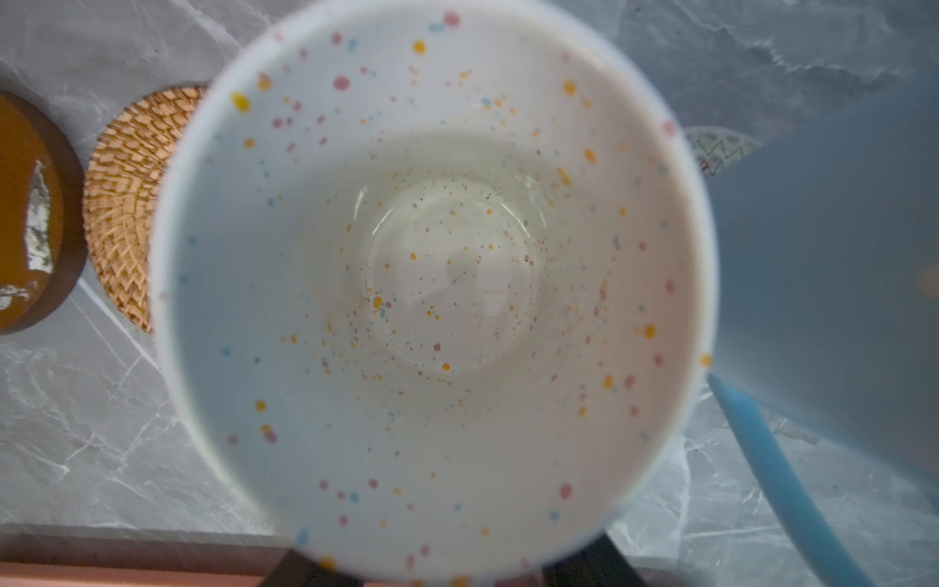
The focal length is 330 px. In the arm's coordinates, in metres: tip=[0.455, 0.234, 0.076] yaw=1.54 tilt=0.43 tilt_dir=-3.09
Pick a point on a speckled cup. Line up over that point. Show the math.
Speckled cup: pixel (435, 265)
Spot straight below the gripper: (459, 393)
Error right in the picture ~ -0.009 m
Error up in the picture ~ 0.056 m
Picture right, in the arm's axes = (cos(yaw), sin(yaw)) = (cos(1.54), sin(1.54)) = (0.031, 1.000)
Picture up, in the arm's axes = (-sin(yaw), cos(yaw)) = (-1.000, 0.031)
Move = error right * picture right + error up * picture up = -0.009 * (0.031, 1.000) + 0.056 * (-1.000, 0.031) = (-0.056, -0.007) m
Goal = tip + move = (0.455, 0.234) + (-0.056, -0.007) = (0.399, 0.227) m
Distance to move = sqrt((-0.056)**2 + (-0.007)**2) = 0.056 m
Lined up before the move (within 0.02 m)? 0.056 >= 0.02, so no
